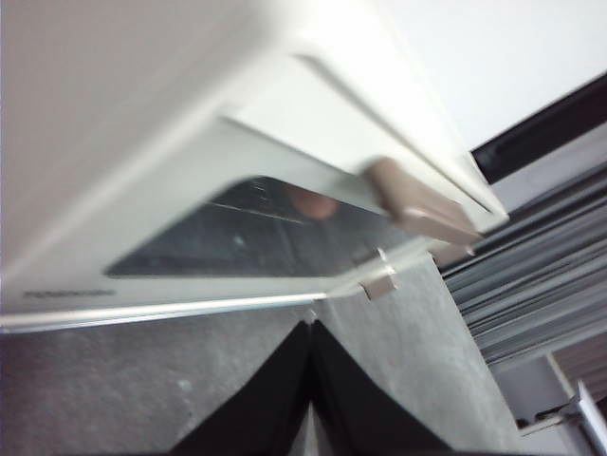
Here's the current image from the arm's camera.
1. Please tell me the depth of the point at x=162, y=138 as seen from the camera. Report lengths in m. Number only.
0.109
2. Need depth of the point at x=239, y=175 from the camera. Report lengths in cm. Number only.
14.2
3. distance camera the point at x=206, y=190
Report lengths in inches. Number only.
5.6
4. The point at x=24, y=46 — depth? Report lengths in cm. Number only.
14.3
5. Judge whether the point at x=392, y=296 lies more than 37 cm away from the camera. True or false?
True.
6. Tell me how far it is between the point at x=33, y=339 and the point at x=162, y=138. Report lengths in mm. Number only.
170
